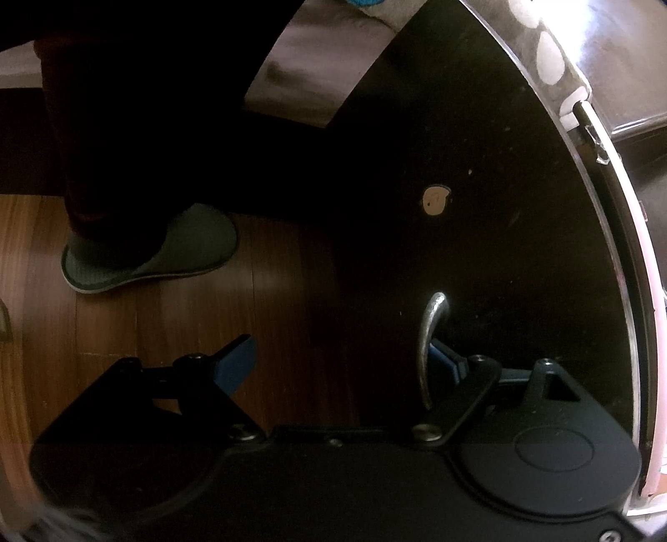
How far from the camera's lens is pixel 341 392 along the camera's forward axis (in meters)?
0.501

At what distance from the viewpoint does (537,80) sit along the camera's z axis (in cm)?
25.5

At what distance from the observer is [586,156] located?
0.800 feet

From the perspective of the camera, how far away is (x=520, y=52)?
223 millimetres

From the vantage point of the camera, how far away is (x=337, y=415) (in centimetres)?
48.7
